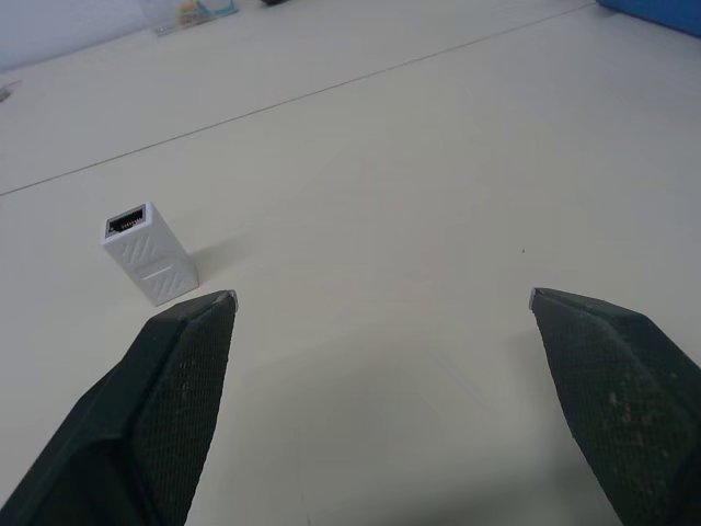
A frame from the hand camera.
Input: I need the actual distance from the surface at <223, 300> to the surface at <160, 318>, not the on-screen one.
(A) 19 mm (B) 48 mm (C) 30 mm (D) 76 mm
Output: A
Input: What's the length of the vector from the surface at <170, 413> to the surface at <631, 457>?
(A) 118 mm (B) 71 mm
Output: B
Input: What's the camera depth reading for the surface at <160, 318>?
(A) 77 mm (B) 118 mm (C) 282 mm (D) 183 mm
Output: A
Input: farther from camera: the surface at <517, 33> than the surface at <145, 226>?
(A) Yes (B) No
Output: A
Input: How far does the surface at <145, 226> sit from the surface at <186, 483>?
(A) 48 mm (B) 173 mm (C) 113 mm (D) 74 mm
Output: C
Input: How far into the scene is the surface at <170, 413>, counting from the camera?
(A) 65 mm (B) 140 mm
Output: A
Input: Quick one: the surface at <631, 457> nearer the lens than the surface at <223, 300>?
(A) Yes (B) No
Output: A
